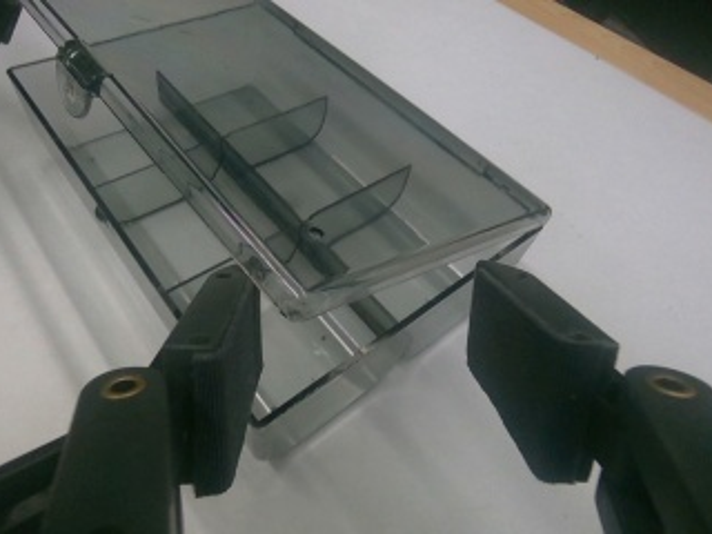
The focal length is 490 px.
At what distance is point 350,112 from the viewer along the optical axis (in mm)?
225

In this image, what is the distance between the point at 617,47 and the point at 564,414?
44.0cm

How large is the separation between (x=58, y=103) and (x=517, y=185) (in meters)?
0.200

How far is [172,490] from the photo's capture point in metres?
0.049

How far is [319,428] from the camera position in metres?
0.163

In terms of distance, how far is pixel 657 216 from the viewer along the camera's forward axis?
261 mm

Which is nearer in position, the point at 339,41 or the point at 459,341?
the point at 459,341

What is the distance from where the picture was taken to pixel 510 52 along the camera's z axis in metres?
0.345

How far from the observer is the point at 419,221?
222 mm

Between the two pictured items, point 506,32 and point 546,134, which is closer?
point 546,134

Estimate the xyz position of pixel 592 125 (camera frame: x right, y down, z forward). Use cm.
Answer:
(14.2, -8.6, 30.4)

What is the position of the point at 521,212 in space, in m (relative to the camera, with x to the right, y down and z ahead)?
(0.059, -0.020, 0.180)

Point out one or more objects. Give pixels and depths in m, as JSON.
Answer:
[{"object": "raised lid", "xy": [312, 145], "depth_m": 0.248}]

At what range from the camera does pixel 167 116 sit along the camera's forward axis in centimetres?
23.4

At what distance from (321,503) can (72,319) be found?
0.363 feet

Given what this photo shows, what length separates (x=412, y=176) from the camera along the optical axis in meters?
0.213

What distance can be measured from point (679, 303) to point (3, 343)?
276mm

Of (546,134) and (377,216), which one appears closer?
(377,216)
